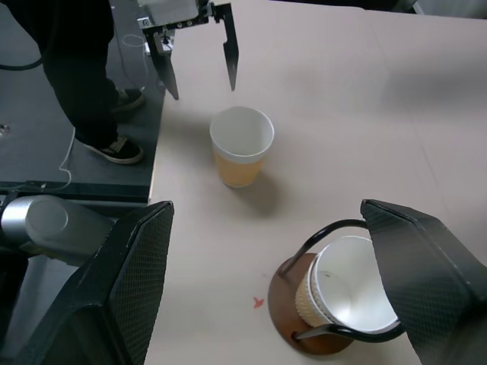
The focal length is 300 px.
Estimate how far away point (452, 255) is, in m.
0.065
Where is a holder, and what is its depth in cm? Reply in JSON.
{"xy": [288, 303], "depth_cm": 31.4}
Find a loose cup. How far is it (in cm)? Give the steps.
Position in the image: (240, 145)
Edges: (236, 107), (252, 183)
Apparent size = √((252 - 236)² + (183 - 107)²) = 78 px
True size ≈ 9.4 cm
Distance = focal length · true size / apparent size = 300 · 9.4 / 78 = 36.2 cm
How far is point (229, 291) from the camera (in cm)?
31.7
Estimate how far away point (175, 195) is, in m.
0.368
